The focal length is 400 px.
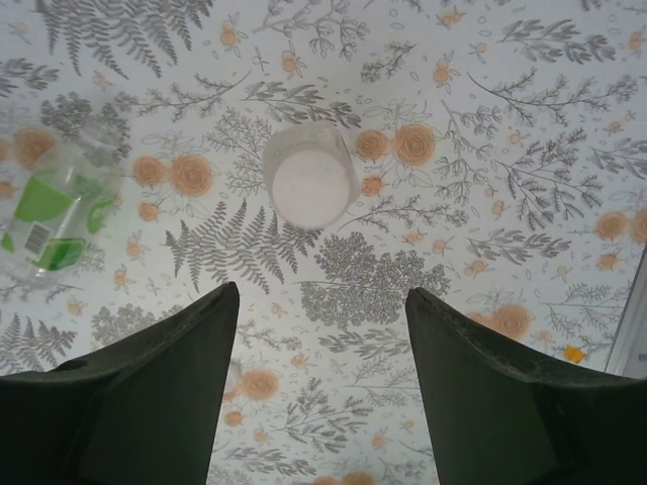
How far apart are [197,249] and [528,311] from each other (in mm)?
355

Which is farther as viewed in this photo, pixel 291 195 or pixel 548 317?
pixel 548 317

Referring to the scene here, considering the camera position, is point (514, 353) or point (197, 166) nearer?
point (514, 353)

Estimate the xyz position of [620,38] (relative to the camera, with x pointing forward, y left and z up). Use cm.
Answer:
(35.8, -26.8, 18.4)

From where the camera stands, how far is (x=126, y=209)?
1.280 feet

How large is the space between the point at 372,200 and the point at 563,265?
0.702ft

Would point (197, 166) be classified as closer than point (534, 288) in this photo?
Yes

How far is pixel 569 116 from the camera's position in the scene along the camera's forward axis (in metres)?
0.375

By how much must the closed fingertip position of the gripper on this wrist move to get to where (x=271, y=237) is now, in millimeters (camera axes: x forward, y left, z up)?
(251, 52, 22)

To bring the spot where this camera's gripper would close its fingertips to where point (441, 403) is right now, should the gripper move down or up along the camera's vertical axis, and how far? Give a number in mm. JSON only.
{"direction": "down", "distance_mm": 26}

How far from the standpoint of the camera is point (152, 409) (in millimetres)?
77

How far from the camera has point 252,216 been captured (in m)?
0.394

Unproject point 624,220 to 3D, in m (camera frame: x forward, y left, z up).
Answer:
(0.402, -0.305, 0.021)

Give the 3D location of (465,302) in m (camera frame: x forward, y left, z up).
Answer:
(0.422, -0.149, -0.066)

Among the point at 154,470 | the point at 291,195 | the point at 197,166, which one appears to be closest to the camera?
the point at 154,470

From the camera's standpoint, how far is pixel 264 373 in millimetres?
440

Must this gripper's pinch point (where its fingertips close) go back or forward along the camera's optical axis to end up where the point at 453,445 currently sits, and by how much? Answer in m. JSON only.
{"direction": "back", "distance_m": 0.051}

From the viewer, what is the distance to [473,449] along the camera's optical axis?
3.27 inches

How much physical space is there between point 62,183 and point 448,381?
0.349 m

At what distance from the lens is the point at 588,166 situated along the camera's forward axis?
387 millimetres

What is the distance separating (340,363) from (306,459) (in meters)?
0.135

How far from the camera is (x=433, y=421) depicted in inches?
4.40

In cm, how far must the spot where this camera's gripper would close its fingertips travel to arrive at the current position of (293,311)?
27.9

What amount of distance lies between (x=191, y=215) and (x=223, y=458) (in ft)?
0.961

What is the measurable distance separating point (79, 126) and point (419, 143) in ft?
1.051

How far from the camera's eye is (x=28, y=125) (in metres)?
0.368

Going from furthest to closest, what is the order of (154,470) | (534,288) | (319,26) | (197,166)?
(534,288)
(197,166)
(319,26)
(154,470)
